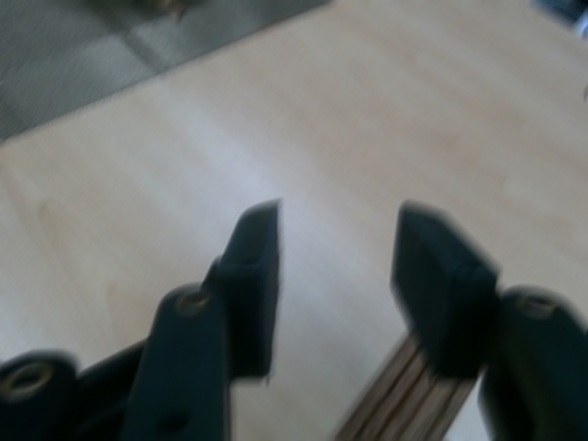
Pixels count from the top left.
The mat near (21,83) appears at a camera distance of 24 cm.
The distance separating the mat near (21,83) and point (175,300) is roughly 24 cm.
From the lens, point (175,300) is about 7 cm away.
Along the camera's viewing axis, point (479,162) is 27 cm out.
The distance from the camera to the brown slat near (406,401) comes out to 18 cm.
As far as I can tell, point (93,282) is 18 cm from the camera.
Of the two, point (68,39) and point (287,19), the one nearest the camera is point (68,39).
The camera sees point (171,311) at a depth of 7 cm.
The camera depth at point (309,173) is 24 cm.
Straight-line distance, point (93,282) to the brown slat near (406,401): 15 cm.
